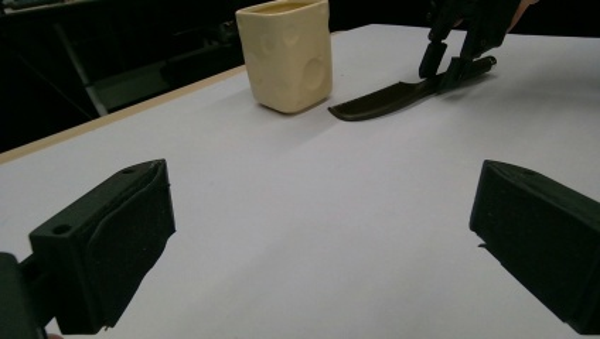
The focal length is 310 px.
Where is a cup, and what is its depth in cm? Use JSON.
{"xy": [282, 24], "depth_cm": 30.1}
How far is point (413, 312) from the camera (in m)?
0.160
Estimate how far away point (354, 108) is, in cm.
34.9
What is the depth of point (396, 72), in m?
0.439
